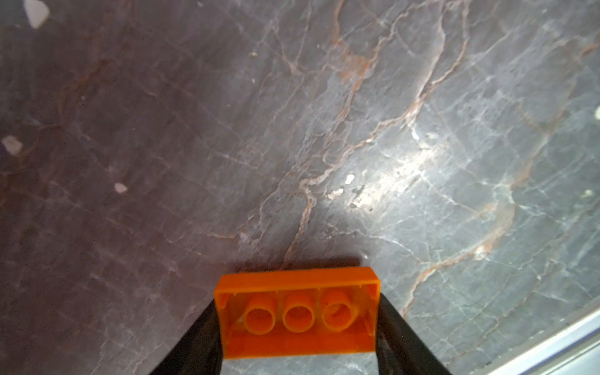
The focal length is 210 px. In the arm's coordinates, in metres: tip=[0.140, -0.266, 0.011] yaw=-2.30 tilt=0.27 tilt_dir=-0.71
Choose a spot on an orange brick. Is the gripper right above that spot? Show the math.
Orange brick: at (297, 313)
Where the gripper would land: (296, 307)
Gap right in the picture ≈ 0.000 m
Gap up in the picture ≈ 0.001 m
Picture right, in the arm's axes = (cos(yaw), sin(yaw)) = (cos(-2.30), sin(-2.30)) = (-0.666, -0.746)
Picture up, in the arm's axes = (-sin(yaw), cos(yaw)) = (0.746, -0.666)
Move = gap right * picture right + gap up * picture up = 0.000 * (-0.666, -0.746) + 0.001 * (0.746, -0.666) = (0.001, -0.001) m
Goal = tip + move = (0.140, -0.266) + (0.001, -0.001) = (0.141, -0.267) m
Length of the move = sqrt(0.001^2 + (-0.001)^2) = 0.001 m
Lined up (within 0.02 m)? 0.001 < 0.02, so yes
